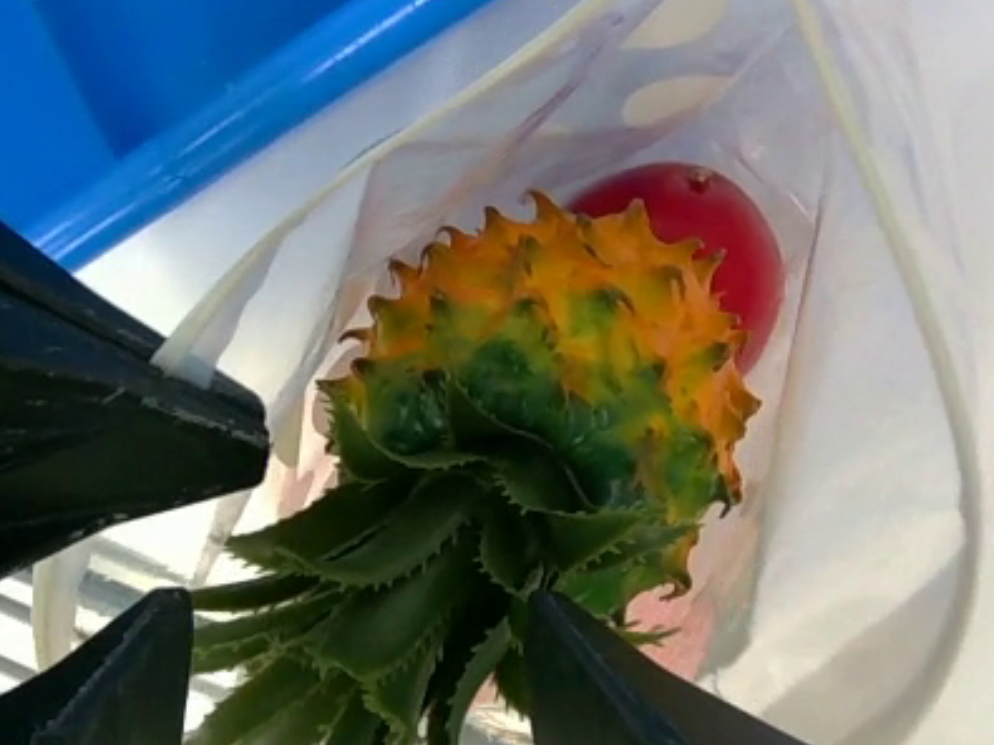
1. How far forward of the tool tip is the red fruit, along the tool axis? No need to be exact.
Around 162 mm to go.
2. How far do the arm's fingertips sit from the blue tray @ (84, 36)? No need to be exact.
Close to 319 mm.
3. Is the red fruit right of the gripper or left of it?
Should be right.
